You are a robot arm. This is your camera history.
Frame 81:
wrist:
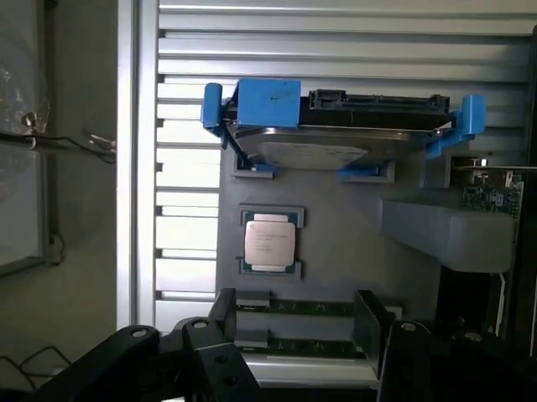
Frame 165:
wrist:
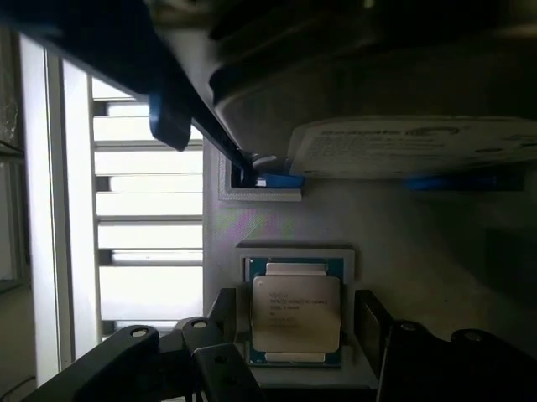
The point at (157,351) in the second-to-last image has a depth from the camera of 93 mm.
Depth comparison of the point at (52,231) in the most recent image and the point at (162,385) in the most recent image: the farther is the point at (52,231) in the most recent image.
